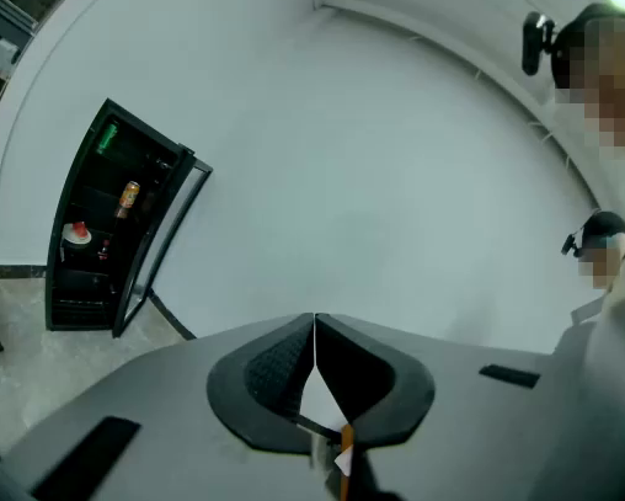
Along the camera's viewing axis, the spot at (217, 112) is 85 cm out.
Along the camera's viewing axis, the spot at (212, 136) is 88 cm out.
Along the camera's viewing axis, the spot at (198, 142) is 87 cm out.
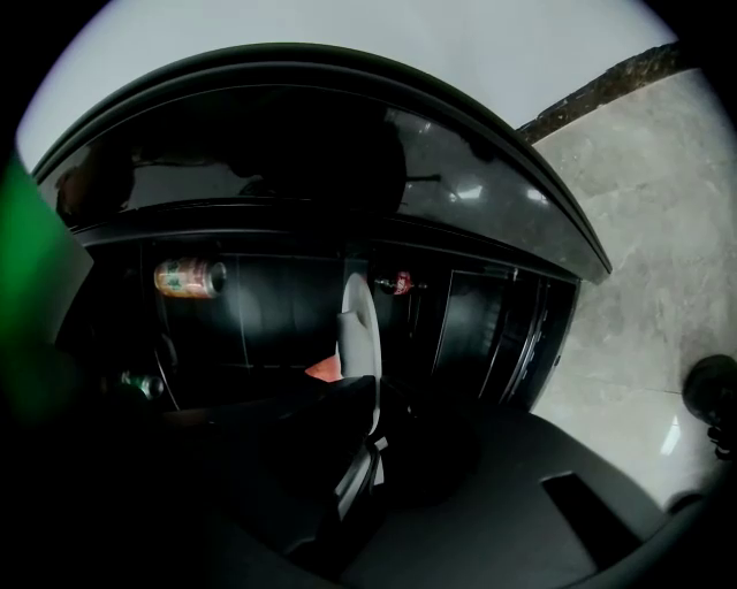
Along the camera's viewing axis, the spot at (253, 284) is 31 cm out.
Along the camera's viewing axis, the spot at (285, 330) is 35 cm out.
Along the camera's viewing axis, the spot at (326, 315) is 37 cm out.
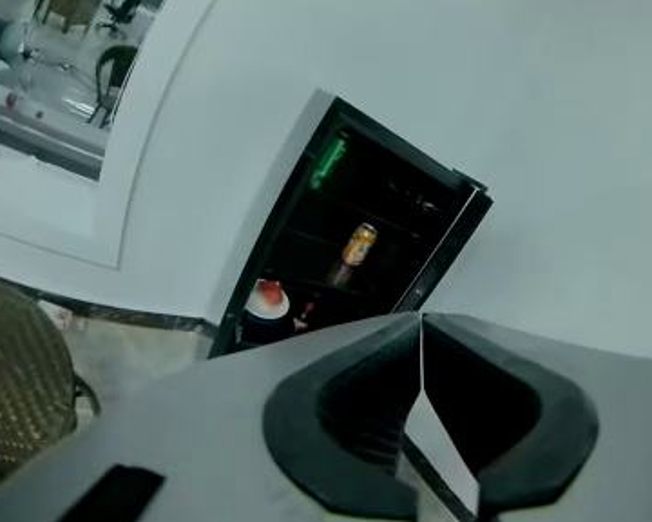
Along the camera's viewing axis, the spot at (622, 53) is 35 cm out.
Along the camera's viewing axis, the spot at (444, 174) is 48 cm out.
Along the camera's viewing axis, the spot at (560, 234) is 59 cm out.
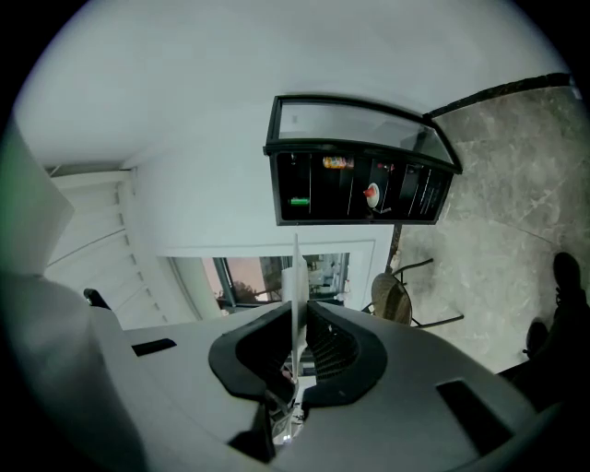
Along the camera's viewing axis, the spot at (404, 246) is 102 cm out.
Along the camera's viewing axis, the spot at (215, 255) is 107 cm out.
Along the camera's viewing axis, the spot at (420, 257) is 83 cm out.
